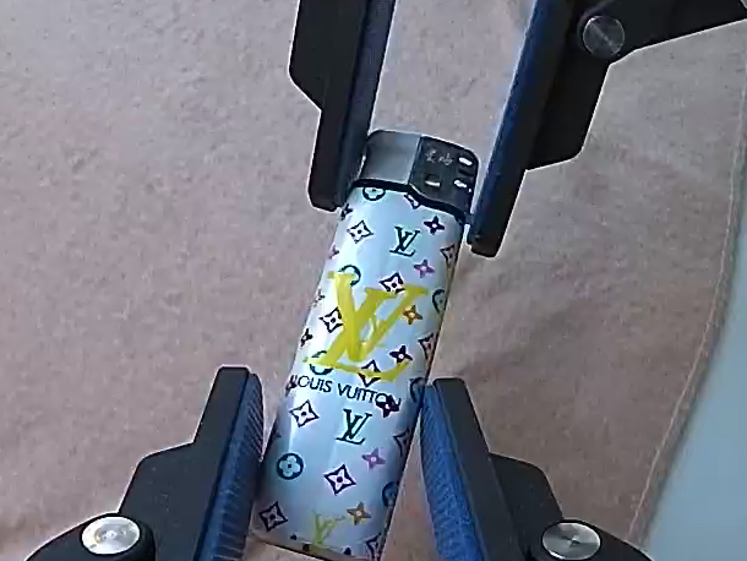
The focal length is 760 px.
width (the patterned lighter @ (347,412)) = 2.0 cm
